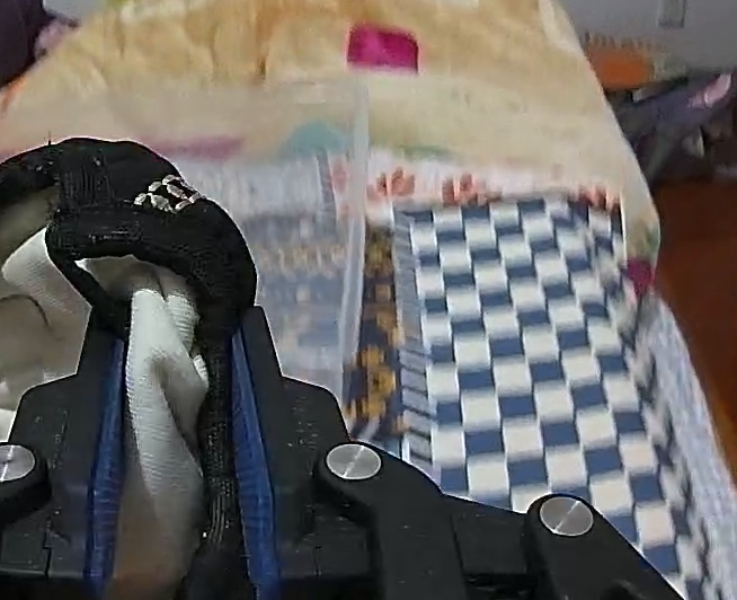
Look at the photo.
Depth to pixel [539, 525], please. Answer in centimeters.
7.9 centimeters.
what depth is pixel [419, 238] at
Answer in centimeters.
34.7 centimeters.
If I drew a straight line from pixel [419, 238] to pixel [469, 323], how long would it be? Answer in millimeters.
61 millimeters.
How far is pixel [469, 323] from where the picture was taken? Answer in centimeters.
30.6 centimeters.
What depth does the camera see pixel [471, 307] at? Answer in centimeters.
31.2 centimeters.
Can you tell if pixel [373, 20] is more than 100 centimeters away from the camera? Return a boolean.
False
